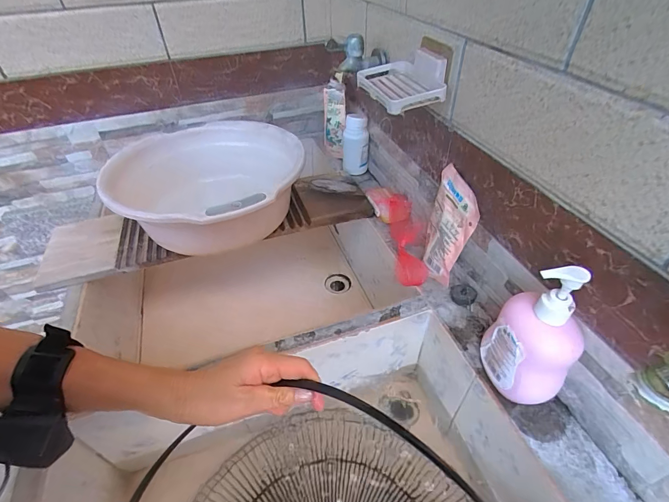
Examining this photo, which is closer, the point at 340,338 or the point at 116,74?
the point at 340,338

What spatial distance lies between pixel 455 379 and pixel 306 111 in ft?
2.333

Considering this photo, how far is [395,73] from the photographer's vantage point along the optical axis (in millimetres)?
524

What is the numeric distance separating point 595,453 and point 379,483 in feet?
0.844

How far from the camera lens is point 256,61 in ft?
2.610

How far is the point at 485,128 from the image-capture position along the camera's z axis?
42.0 cm

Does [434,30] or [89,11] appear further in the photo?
[89,11]

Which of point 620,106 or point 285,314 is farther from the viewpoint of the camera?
point 285,314

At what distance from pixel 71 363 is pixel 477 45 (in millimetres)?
508

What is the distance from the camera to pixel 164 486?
0.517m

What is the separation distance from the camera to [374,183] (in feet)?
2.569

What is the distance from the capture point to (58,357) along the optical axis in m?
0.297

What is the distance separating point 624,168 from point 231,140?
61.6 centimetres

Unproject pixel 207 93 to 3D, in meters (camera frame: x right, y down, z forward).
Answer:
(-0.297, -0.366, 0.830)

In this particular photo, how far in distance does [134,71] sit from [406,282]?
0.690 m

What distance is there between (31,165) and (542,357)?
3.274 ft

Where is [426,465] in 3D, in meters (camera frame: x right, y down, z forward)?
(0.127, 0.296, 0.494)

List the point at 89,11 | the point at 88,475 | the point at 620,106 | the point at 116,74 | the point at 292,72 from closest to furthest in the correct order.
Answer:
the point at 620,106
the point at 88,475
the point at 89,11
the point at 116,74
the point at 292,72

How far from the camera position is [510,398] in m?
0.407

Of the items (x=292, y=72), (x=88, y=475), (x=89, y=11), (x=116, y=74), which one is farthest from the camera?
(x=292, y=72)

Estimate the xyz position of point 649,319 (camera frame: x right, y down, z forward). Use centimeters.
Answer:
(26.3, 5.7, 29.8)

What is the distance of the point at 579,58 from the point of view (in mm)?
295

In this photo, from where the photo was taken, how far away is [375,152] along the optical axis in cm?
76.0
